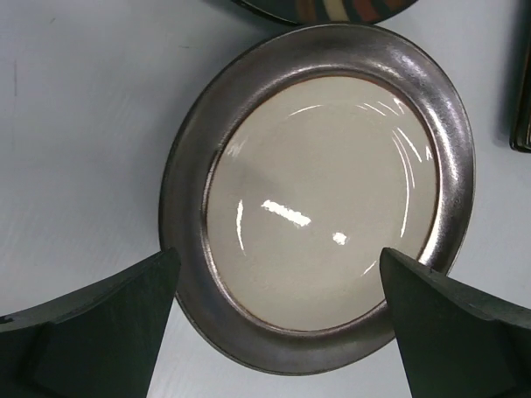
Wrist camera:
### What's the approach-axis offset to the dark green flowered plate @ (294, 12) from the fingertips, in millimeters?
115 millimeters

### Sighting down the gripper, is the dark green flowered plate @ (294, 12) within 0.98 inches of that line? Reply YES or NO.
NO

